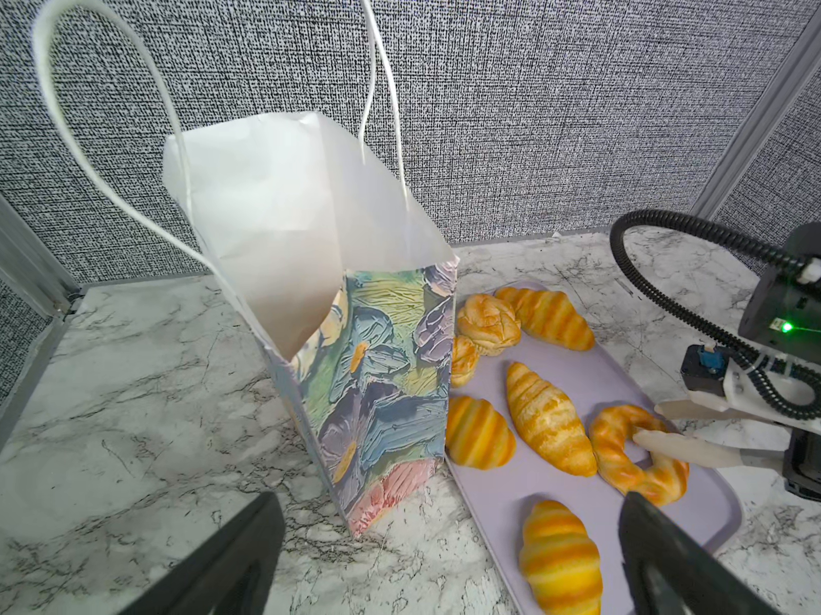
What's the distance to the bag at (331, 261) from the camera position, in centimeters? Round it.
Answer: around 37 cm
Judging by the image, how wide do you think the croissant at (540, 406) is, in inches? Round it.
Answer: around 3 in
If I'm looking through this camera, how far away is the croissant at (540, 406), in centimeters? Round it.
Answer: around 38 cm
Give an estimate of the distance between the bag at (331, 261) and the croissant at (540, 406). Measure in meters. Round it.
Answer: around 0.27 m
